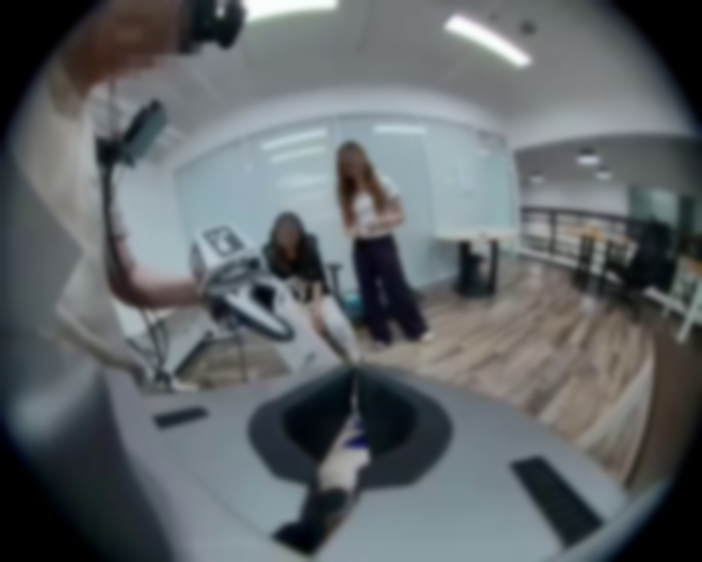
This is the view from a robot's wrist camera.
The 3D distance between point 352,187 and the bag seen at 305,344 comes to 1.24 m.
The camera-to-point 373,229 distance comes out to 1.16 m.
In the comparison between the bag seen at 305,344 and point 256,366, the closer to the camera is the bag seen at 305,344.
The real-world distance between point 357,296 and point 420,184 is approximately 1.75 m.
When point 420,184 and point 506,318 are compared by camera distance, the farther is point 420,184.
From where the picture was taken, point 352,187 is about 1.15 m away.
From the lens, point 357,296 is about 2.08 m away.
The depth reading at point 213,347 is 1.80 m.
